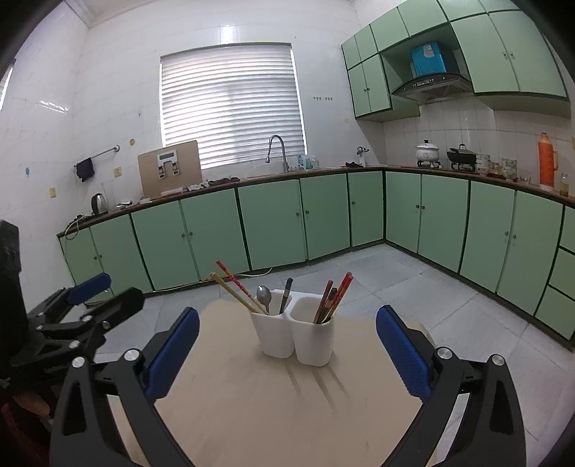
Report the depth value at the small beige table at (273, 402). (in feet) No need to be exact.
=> 1
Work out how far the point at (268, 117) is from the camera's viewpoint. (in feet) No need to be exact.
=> 6
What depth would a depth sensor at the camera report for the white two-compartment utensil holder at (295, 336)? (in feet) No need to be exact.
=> 1
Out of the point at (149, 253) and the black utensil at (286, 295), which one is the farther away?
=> point at (149, 253)
